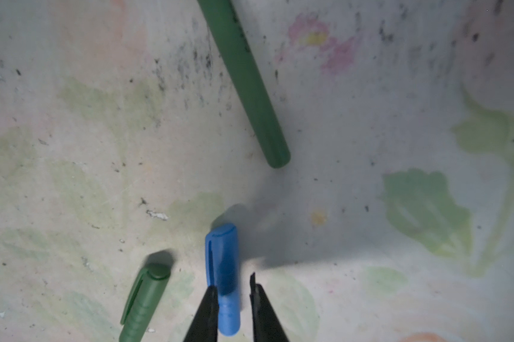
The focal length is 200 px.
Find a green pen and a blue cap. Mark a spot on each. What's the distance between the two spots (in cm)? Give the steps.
Green pen: pixel (150, 283), depth ≈ 10.5 cm
Blue cap: pixel (222, 248), depth ≈ 9.6 cm
Gap in the image plane ≈ 4.3 cm
Depth gap = 10.5 - 9.6 = 0.9 cm
Straight-line distance = √(gap in the image plane² + depth gap²) = √(4.3² + 0.9²) = 4.4 cm
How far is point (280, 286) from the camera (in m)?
0.111
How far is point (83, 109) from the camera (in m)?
0.097
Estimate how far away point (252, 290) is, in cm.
9.0
